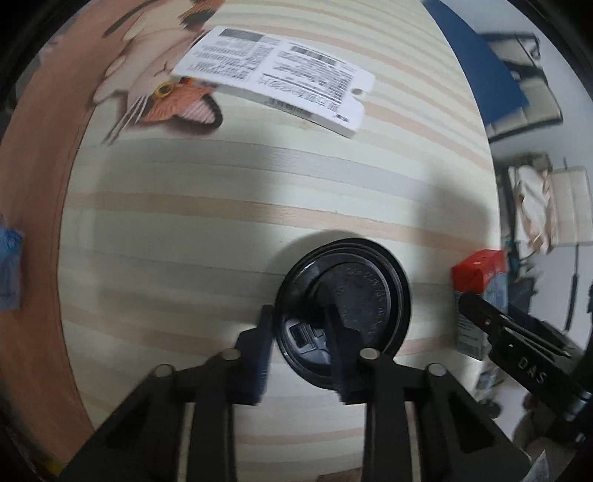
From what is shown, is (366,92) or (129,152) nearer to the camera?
(129,152)

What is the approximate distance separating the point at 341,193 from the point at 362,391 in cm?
13.6

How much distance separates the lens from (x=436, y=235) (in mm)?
184

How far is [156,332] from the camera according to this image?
13.3 cm

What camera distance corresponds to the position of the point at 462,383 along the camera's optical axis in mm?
196

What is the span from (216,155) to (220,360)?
5.31 inches

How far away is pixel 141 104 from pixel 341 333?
22.8cm

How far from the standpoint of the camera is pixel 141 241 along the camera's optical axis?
0.436 ft

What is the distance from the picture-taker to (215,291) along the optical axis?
0.144 metres

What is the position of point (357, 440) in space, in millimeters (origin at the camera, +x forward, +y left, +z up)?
(164, -58, -188)

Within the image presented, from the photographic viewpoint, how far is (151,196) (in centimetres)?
13.5

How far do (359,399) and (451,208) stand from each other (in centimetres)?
20.6

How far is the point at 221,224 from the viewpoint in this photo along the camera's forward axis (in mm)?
146

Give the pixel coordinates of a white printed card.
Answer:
[274, 77]

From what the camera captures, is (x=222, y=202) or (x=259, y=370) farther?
(x=222, y=202)

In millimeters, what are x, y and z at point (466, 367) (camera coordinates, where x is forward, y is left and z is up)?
(196, -204, -141)

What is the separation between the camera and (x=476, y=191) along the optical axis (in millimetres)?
202

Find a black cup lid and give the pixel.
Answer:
[348, 311]

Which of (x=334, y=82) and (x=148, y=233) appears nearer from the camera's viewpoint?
(x=148, y=233)
